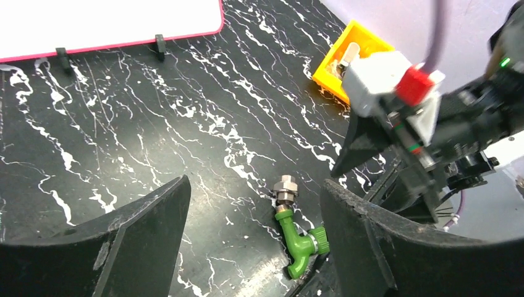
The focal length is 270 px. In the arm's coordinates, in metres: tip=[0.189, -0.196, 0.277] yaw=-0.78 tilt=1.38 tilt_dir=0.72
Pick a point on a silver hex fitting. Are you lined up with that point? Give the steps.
Silver hex fitting: pixel (286, 187)
Spot straight below the gripper: (196, 248)
Gap right in the image: about 0.123 m
Gap up in the image: about 0.089 m
Image right, in the arm's axes = (cos(yaw), sin(yaw)) = (cos(-0.78), sin(-0.78)) = (0.711, -0.703)
Image up, in the arm's axes = (-sin(yaw), cos(yaw)) = (0.703, 0.711)
Move = gap right * image right + gap up * image up = 0.123 * (0.711, -0.703) + 0.089 * (0.703, 0.711) = (0.150, -0.023) m
Target = tip + move = (0.189, -0.196) + (0.150, -0.023) = (0.339, -0.219) m
Distance to move = sqrt(0.150^2 + (-0.023)^2) = 0.152 m
Lined up (within 0.02 m)? 0.152 >= 0.02, so no
